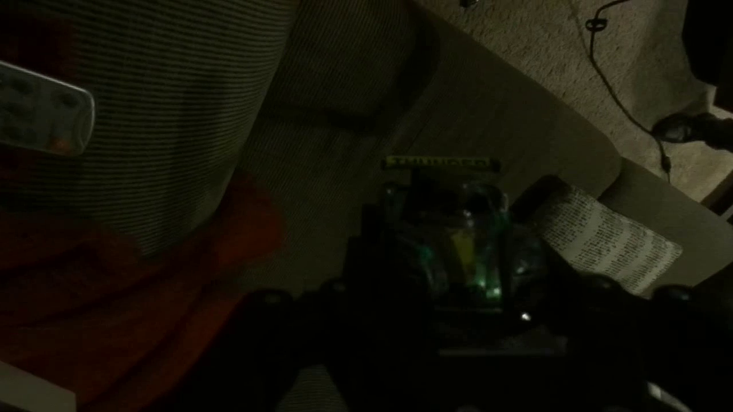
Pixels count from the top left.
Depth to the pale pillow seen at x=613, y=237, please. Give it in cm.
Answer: The camera is 90.2 cm from the pale pillow seen at x=613, y=237.
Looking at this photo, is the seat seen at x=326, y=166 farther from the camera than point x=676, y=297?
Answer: yes
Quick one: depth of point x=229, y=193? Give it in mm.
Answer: 558 mm or so.
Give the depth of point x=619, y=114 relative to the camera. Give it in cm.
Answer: Roughly 145.7 cm from the viewpoint.
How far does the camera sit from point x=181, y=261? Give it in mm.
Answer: That's 409 mm.
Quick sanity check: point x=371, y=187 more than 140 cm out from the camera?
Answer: no
